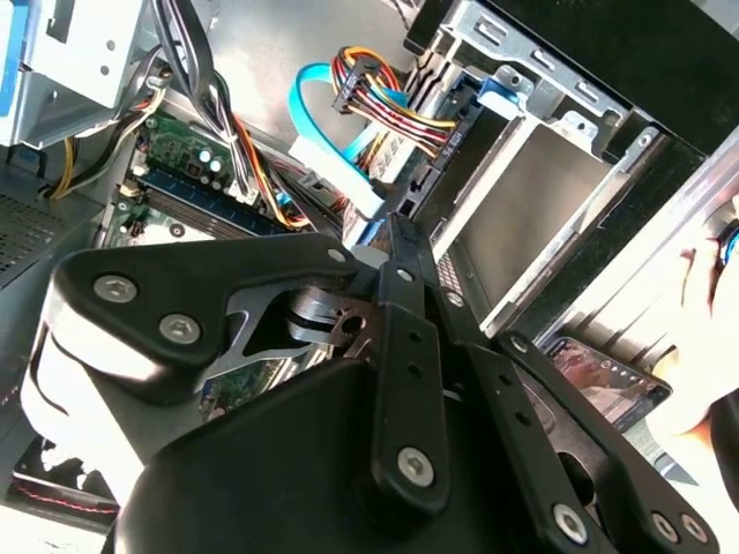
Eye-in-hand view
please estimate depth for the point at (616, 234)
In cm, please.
19.8 centimetres
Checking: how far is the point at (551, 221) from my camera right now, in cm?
25.3 centimetres
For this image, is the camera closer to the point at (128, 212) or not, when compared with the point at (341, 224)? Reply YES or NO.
NO
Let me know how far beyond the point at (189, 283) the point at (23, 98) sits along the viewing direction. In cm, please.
9.8 centimetres
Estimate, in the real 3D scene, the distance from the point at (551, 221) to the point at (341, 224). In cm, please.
12.9 centimetres
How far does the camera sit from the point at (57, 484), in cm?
31.2 centimetres
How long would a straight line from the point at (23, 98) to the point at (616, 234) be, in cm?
25.3 centimetres
